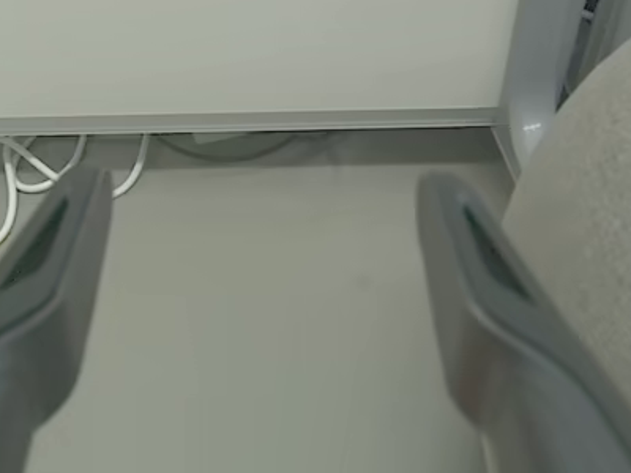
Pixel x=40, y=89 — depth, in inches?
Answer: 25.2 inches
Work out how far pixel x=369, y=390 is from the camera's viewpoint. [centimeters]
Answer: 57.8 centimeters
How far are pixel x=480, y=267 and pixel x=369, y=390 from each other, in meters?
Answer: 0.503 meters
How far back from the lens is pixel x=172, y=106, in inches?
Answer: 26.0 inches
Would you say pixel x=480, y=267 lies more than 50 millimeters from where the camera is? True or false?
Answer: true
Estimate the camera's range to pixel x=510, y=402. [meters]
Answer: 0.077 meters
